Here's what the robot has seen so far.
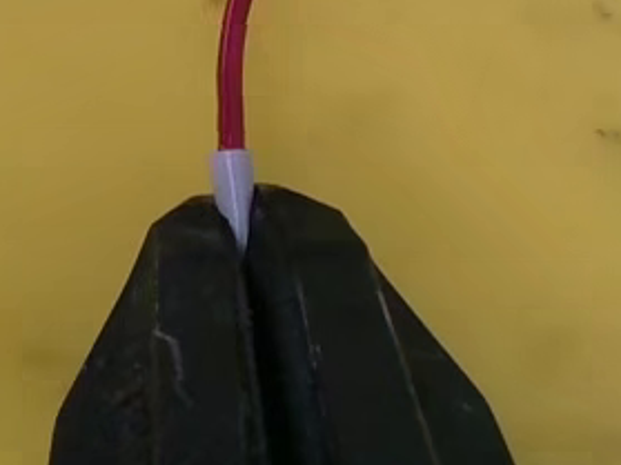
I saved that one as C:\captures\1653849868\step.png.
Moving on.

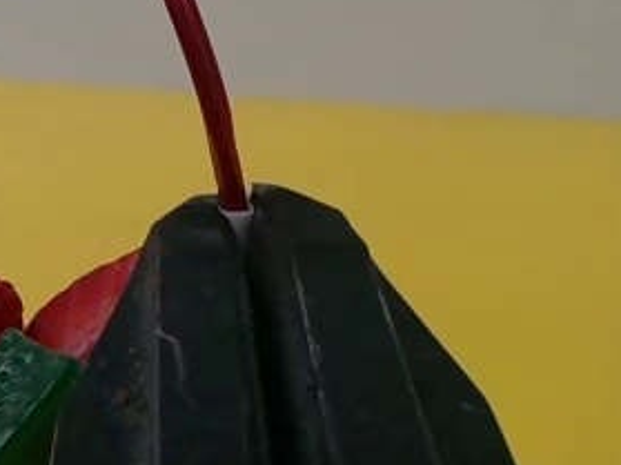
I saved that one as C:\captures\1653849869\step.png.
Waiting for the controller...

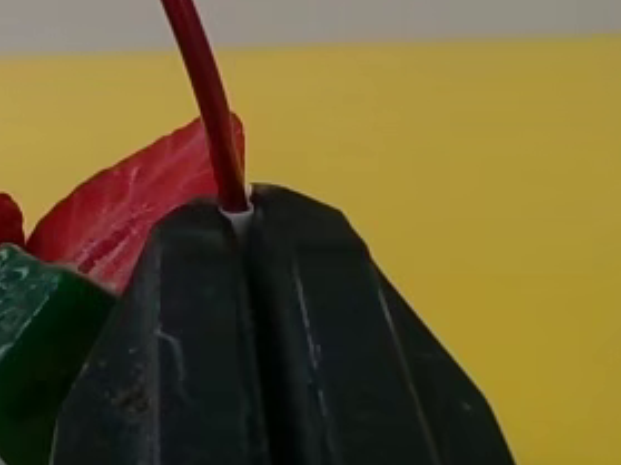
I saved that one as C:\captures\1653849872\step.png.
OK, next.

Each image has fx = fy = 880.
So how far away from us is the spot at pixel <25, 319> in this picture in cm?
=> 10.4
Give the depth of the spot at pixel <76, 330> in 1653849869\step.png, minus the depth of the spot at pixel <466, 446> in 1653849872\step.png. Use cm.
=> 5.2
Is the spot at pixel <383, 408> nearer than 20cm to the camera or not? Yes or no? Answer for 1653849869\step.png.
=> Yes.
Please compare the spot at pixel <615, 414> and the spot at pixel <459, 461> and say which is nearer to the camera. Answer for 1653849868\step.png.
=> spot at pixel <459, 461>
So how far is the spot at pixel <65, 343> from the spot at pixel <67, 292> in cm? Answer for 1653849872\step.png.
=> 0.6
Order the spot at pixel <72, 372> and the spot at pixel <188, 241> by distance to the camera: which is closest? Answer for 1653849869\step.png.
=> spot at pixel <188, 241>
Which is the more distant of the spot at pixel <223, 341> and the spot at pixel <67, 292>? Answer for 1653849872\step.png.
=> spot at pixel <67, 292>
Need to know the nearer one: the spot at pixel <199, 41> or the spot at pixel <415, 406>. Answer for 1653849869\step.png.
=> spot at pixel <415, 406>
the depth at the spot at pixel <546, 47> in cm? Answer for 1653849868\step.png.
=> 13.1
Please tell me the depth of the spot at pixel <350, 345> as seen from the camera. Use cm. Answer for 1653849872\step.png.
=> 7.1
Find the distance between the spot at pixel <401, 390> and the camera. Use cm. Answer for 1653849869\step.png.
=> 6.8
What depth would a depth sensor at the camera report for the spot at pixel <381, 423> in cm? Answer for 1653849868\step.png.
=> 6.8
